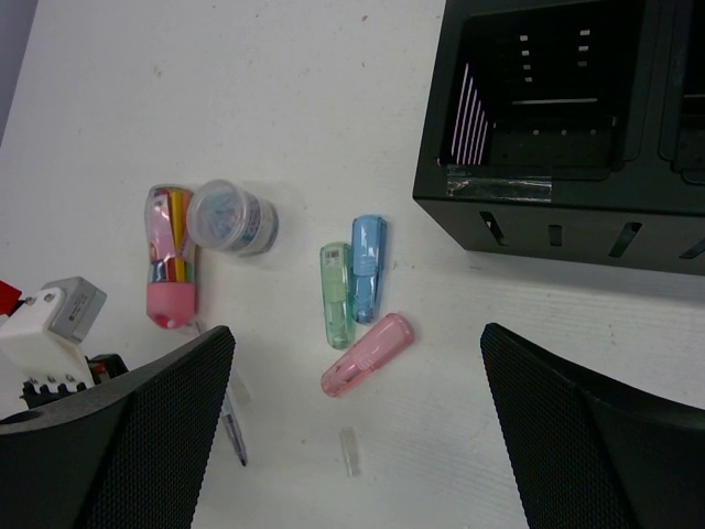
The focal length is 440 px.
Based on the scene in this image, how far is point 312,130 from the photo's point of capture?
15.57 inches

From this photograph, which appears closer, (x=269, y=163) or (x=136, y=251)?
(x=269, y=163)

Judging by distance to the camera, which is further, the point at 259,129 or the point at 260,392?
the point at 259,129

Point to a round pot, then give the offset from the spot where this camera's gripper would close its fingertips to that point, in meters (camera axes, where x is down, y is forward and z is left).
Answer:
(232,216), offset (-0.062, 0.204, 0.103)

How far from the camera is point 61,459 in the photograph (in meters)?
0.065

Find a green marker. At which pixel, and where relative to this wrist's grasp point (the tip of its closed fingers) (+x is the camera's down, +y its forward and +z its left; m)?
(336, 295), offset (0.002, 0.196, 0.018)

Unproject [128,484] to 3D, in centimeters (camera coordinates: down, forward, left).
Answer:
(4.1, 8.3, 4.5)

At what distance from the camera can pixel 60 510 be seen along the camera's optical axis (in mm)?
65

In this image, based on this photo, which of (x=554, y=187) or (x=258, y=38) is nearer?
(x=554, y=187)

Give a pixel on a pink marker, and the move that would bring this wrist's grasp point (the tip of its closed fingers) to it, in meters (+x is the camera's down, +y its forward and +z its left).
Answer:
(369,353), offset (0.043, 0.176, -0.008)

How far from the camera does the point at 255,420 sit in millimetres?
372

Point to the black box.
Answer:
(573, 231)

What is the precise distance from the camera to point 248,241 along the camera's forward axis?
0.366m

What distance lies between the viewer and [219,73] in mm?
458

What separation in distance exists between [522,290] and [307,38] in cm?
31.1

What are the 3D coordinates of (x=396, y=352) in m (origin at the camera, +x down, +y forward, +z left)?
(0.060, 0.322, -0.026)

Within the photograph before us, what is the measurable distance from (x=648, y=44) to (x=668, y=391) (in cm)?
19.7

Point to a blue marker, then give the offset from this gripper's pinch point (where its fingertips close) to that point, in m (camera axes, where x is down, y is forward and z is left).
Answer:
[369, 268], offset (-0.020, 0.187, -0.008)

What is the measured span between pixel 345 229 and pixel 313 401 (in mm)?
144

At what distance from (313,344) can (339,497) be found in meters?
0.119

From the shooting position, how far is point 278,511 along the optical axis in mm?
350

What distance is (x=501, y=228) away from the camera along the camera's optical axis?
0.233 meters
